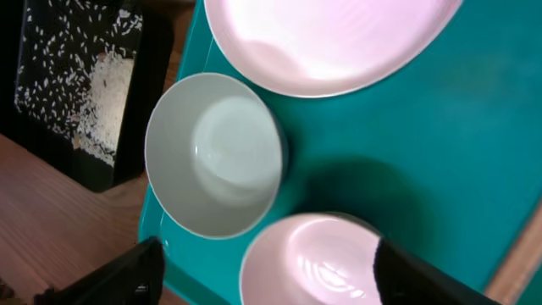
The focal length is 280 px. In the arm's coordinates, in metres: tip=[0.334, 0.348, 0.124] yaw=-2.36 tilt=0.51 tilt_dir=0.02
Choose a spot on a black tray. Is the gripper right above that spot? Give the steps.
Black tray: at (51, 110)
Spot straight below the gripper: (330, 184)
Gap right in the image ≈ -0.351 m
Gap up in the image ≈ 0.064 m
Image right, in the arm's axes = (cos(yaw), sin(yaw)) = (cos(-2.36), sin(-2.36)) = (-0.710, -0.704)
Image up, in the arm's axes = (-sin(yaw), cos(yaw)) = (0.704, -0.710)
Move = gap right × image right + gap up × image up = -0.351 × (-0.710, -0.704) + 0.064 × (0.704, -0.710) = (0.294, 0.202) m
Target = tip + move = (0.334, 0.348) + (0.294, 0.202) = (0.628, 0.550) m
Length of the move = √(0.294² + 0.202²) = 0.357 m
Lined up (within 0.02 m)? 0.357 ≥ 0.02, so no
